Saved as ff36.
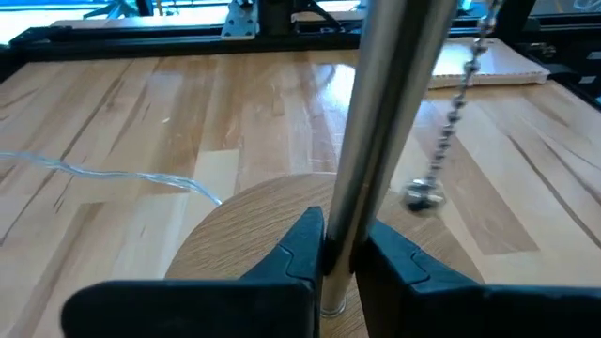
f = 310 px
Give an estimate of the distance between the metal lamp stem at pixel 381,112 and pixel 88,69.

50 centimeters.

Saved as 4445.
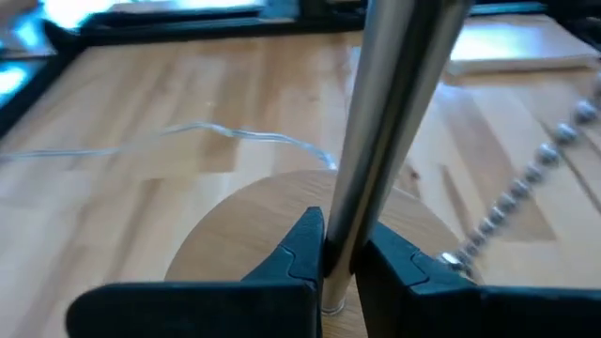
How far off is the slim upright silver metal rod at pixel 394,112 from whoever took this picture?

5 centimeters.

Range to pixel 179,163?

31 centimeters.

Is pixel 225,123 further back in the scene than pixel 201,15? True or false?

False.

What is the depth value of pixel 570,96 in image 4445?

34 centimeters.

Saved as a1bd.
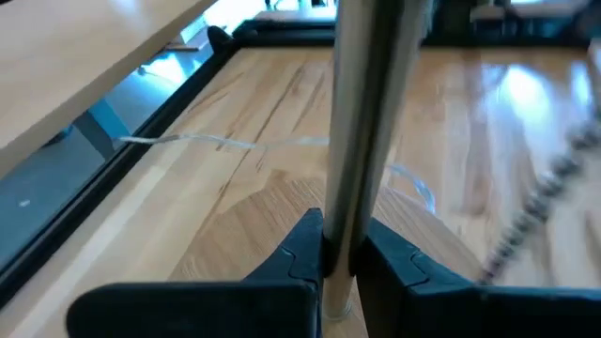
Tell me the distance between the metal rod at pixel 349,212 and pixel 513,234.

25 centimeters.

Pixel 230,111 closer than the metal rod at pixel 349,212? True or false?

False.

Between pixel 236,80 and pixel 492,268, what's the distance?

45 centimeters.

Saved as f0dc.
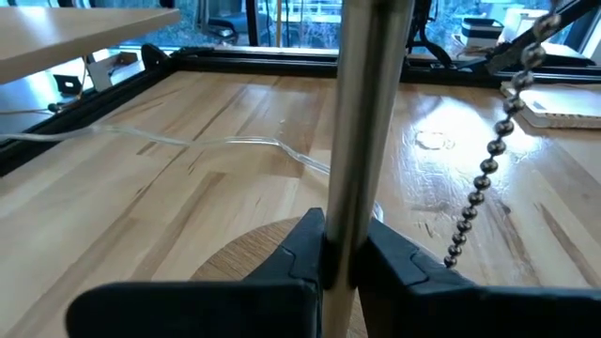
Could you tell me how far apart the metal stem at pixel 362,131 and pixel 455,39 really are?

313 centimeters.

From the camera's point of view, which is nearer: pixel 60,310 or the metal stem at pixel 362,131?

The metal stem at pixel 362,131.

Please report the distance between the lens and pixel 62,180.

27 centimeters.

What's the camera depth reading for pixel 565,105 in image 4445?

33 centimeters.

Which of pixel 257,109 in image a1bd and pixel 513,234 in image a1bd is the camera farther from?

Pixel 257,109 in image a1bd.

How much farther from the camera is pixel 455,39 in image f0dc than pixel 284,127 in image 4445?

232 centimeters.

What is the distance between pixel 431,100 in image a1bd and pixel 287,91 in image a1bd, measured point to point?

21 centimeters.

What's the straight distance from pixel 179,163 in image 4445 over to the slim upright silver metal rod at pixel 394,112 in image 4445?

29 centimeters.

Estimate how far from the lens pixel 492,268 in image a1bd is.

24 centimeters.

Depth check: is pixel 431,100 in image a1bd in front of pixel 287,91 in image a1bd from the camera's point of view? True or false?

True.

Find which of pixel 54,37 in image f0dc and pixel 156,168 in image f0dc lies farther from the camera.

Pixel 54,37 in image f0dc.

